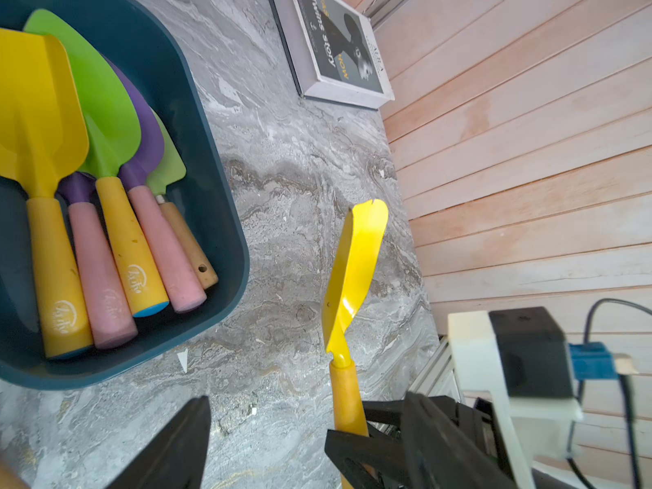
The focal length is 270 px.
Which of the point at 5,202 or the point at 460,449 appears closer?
the point at 460,449

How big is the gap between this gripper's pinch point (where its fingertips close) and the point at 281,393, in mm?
237

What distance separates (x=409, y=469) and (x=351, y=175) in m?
0.445

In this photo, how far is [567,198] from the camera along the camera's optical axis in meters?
0.530

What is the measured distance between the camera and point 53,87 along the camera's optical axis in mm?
179

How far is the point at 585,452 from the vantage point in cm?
56.7

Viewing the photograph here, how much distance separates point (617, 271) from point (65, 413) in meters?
0.759

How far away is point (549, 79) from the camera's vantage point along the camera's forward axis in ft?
1.706

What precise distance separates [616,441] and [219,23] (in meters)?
0.919

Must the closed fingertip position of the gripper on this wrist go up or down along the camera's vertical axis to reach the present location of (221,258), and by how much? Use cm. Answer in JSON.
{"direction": "up", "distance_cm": 4.0}

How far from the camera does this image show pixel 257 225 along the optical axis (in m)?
0.323

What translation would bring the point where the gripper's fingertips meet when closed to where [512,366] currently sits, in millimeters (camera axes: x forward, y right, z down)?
(34, 90, -1)

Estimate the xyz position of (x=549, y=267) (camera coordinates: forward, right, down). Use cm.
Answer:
(55.9, 42.7, 4.2)

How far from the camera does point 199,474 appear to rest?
0.080 meters

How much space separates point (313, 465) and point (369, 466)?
179mm

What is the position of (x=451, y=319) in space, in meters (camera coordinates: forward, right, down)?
(0.161, 0.071, 0.040)

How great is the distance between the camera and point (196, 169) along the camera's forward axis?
0.245 metres

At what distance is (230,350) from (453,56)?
26.40 inches

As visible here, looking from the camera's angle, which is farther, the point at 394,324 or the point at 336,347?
the point at 394,324

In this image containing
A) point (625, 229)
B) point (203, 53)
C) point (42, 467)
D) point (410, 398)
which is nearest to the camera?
point (410, 398)

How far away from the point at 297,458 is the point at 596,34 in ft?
2.410

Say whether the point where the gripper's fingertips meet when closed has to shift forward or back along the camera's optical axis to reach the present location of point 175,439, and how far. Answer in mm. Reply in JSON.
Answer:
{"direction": "back", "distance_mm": 26}

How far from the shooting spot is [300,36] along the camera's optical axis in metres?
0.411

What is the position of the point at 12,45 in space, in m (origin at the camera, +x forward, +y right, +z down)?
(0.165, -0.204, -0.121)

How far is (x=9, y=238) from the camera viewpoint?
0.558 feet

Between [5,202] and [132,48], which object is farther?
[132,48]

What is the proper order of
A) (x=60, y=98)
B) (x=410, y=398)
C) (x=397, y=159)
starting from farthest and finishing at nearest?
(x=397, y=159) > (x=60, y=98) > (x=410, y=398)
